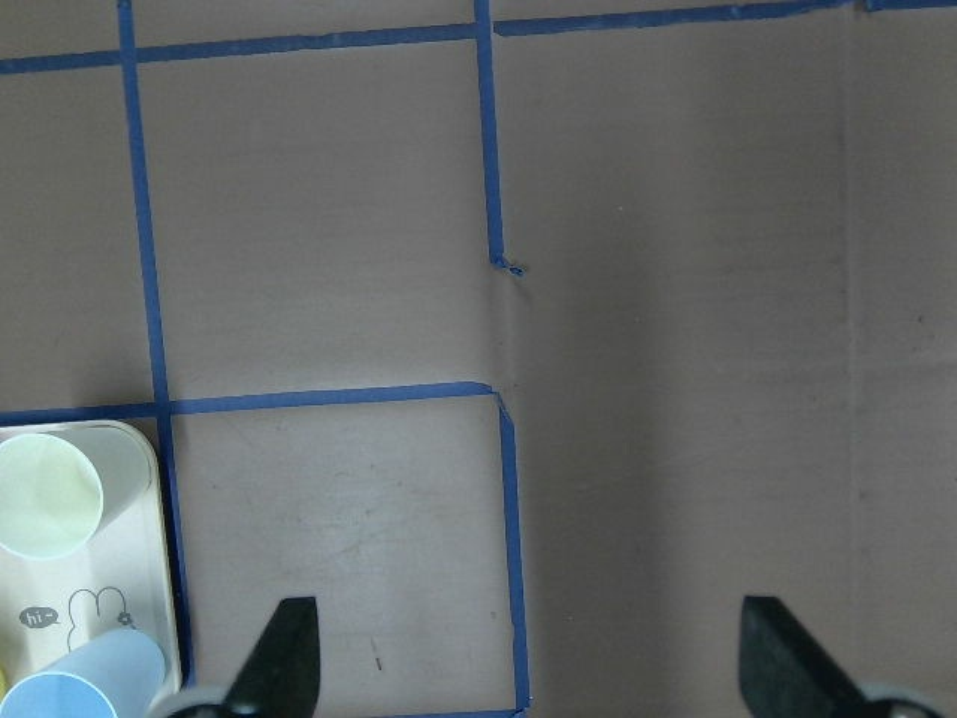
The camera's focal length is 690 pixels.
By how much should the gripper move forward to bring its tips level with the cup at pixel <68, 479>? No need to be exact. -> I'd say 32 centimeters.
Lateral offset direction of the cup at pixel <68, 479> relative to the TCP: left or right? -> That's left.
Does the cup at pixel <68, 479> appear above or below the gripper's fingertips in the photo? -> In the photo, the cup at pixel <68, 479> is above the gripper's fingertips.
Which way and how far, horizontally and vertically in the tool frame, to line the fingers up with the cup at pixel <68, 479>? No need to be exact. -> Move the gripper 31 centimeters to the left and 6 centimeters down.
